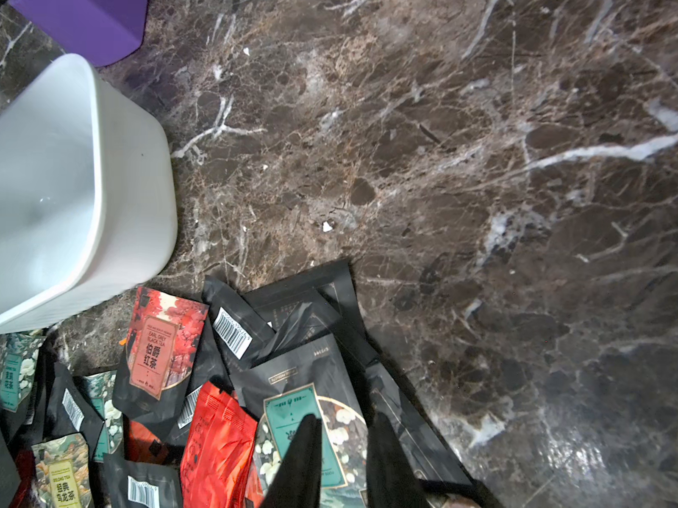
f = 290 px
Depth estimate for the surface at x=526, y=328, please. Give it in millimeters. 136 millimeters.
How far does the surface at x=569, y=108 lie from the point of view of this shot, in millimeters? 140 millimeters.
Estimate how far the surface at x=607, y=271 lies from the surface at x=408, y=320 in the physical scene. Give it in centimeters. 9.1 centimeters.
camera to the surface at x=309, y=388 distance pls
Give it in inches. 6.2 inches.
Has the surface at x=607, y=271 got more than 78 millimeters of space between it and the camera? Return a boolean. True
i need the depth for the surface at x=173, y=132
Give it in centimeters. 25.2 centimeters.
